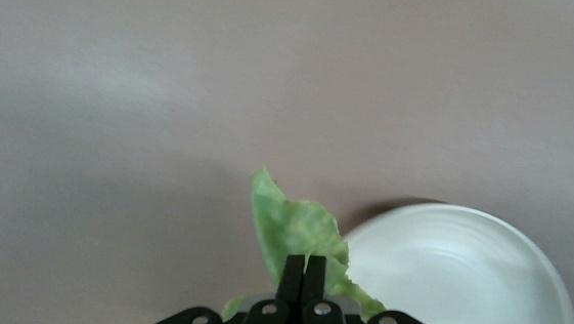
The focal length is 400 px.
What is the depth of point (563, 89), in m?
0.307
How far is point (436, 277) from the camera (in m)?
0.296
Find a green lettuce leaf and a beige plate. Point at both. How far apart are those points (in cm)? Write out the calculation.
Green lettuce leaf: at (292, 230), depth ≈ 16.8 cm
Beige plate: at (460, 291), depth ≈ 29.5 cm
Difference across the image ≈ 13.6 cm
Depth difference = 29.5 - 16.8 = 12.7 cm
Total distance = sqrt(difference across the image^2 + depth difference^2) = sqrt(13.6^2 + 12.7^2) = 18.6 cm
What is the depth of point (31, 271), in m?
0.300
